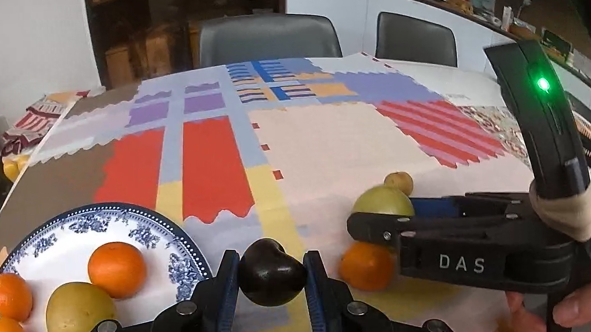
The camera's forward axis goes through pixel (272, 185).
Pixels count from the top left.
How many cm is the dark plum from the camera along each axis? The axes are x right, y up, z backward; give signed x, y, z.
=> (0.0, -3.3, -10.4)
